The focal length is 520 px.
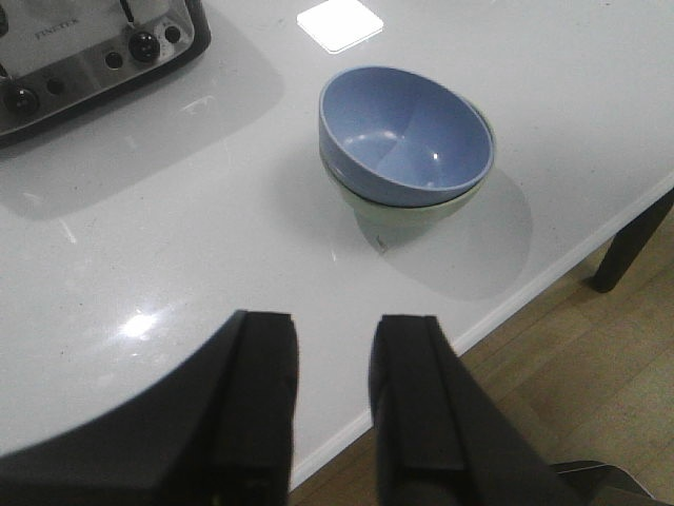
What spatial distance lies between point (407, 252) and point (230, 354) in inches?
12.59

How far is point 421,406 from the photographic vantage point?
0.275 feet

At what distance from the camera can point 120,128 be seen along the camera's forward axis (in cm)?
49.5

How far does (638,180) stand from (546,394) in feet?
2.44

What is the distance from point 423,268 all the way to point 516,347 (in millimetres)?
812

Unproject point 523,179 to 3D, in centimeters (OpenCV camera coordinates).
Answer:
(15.9, -4.3, 44.4)

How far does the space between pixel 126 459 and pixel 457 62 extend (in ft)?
1.73

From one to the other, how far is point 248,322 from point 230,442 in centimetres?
3.4

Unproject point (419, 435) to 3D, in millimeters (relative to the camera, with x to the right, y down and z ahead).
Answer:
(12, 31, 78)

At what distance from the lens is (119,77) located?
481mm

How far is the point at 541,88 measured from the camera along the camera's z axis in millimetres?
504

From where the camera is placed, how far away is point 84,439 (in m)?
0.07

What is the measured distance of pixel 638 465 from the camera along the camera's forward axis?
38.56 inches

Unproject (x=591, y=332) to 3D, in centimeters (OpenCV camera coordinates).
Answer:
(54.7, 22.2, 112.3)

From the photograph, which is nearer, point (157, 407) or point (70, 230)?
point (157, 407)

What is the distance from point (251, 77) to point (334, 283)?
0.25m

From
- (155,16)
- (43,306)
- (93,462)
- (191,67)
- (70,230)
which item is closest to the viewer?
(93,462)

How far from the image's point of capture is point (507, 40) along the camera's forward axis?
1.788 ft

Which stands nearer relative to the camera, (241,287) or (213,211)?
(241,287)

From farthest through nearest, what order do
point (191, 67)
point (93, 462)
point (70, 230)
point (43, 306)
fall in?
1. point (191, 67)
2. point (70, 230)
3. point (43, 306)
4. point (93, 462)

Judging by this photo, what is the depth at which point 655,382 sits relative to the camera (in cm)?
106.2

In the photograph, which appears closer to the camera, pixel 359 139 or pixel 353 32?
pixel 359 139

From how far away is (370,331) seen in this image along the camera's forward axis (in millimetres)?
372
